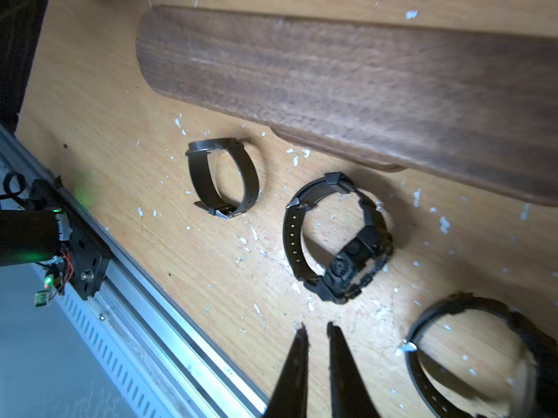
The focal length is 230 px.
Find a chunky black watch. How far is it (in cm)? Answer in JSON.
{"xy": [337, 286], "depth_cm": 13.6}
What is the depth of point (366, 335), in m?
0.177
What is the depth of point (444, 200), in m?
0.160
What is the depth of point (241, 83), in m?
0.128
